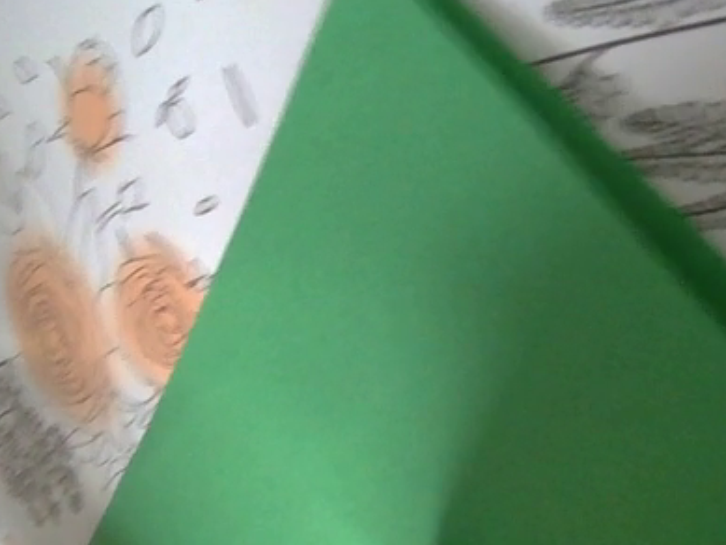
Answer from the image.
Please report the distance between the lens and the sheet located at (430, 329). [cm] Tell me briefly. Estimated at 8.6 cm.
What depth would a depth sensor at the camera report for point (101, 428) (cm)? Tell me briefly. The camera is 15.7 cm from point (101, 428).
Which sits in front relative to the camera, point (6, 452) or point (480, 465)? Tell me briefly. Point (480, 465) is in front.
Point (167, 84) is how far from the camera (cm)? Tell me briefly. Around 11.5 cm.
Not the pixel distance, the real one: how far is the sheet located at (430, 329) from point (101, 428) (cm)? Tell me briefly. About 9.9 cm apart.
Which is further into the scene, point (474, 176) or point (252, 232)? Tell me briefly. That would be point (252, 232).
